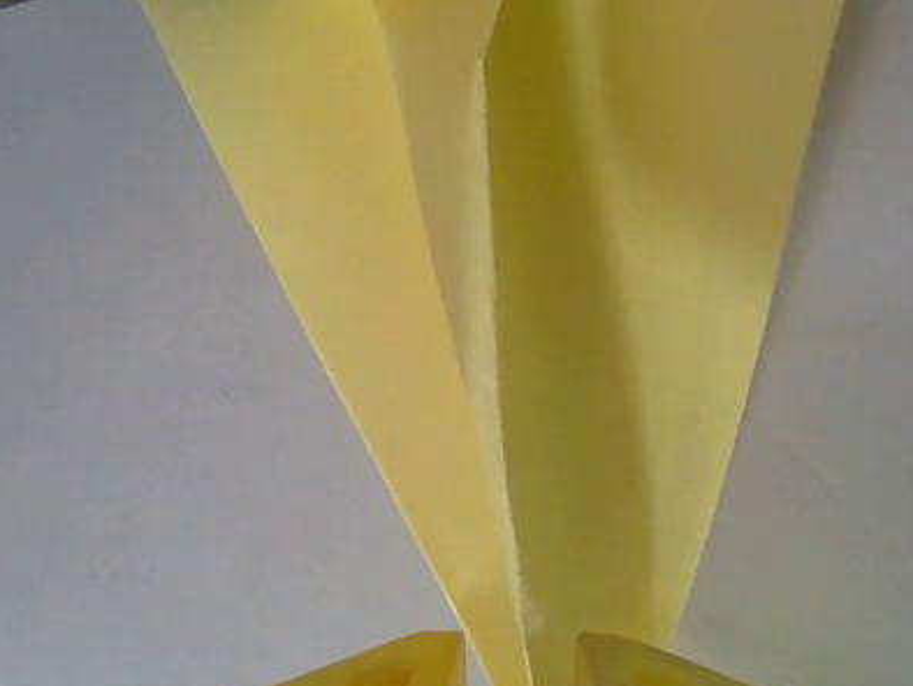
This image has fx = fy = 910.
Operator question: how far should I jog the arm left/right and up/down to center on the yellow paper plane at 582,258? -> 6 mm to the right and 37 mm up, roughly.
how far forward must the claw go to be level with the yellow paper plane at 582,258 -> Approx. 23 mm.
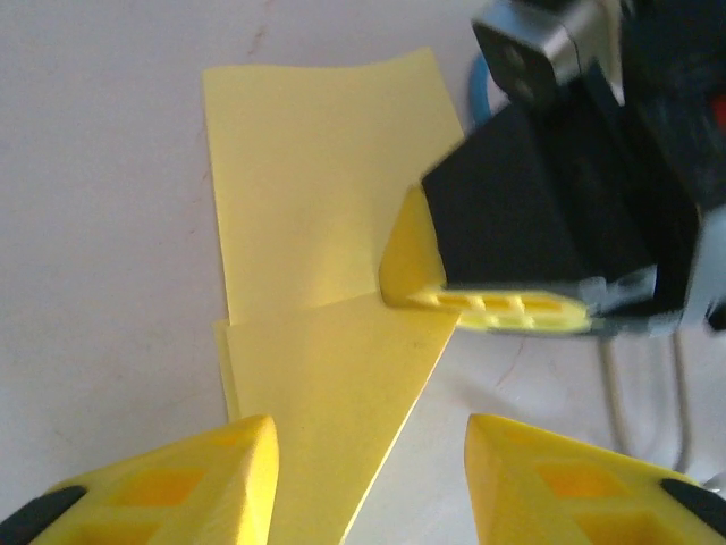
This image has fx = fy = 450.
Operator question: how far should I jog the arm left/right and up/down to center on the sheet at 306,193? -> 25 mm to the left and 23 mm up, roughly.
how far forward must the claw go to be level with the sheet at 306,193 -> Approx. 106 mm.
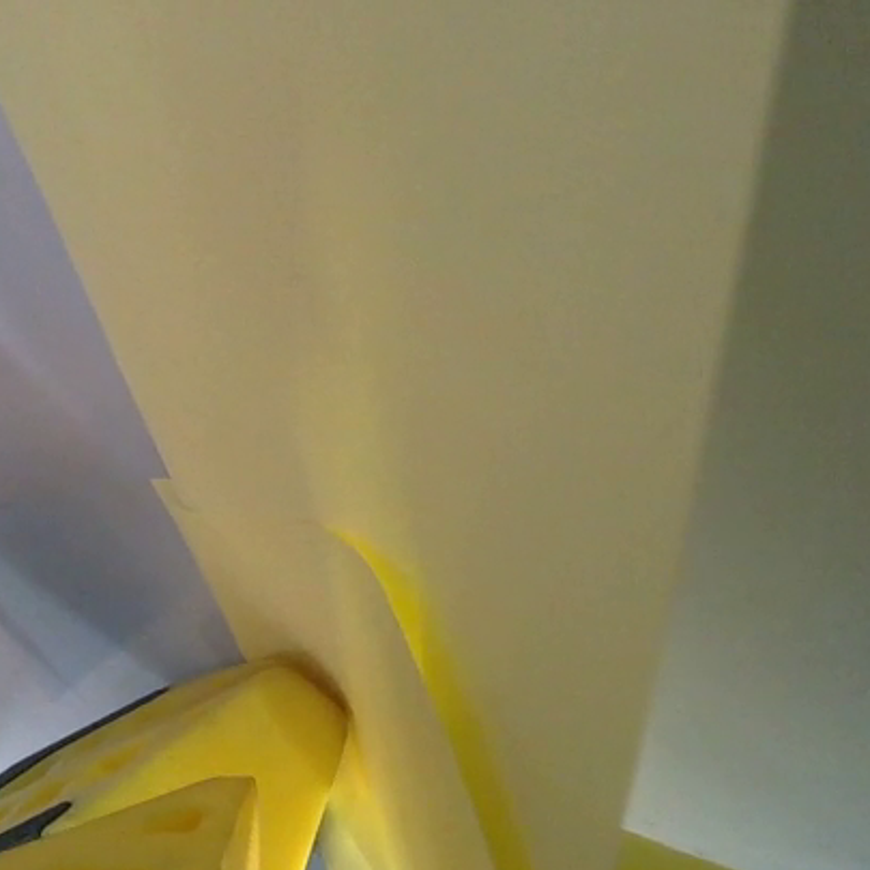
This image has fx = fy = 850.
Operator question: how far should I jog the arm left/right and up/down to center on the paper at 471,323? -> 10 mm to the right and 54 mm up, roughly.
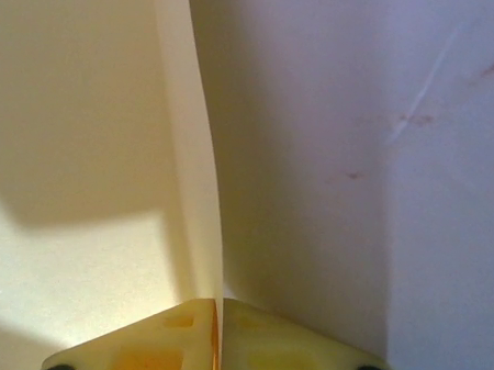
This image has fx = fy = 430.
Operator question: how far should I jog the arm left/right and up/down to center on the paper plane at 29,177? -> 48 mm to the left and 20 mm up, roughly.
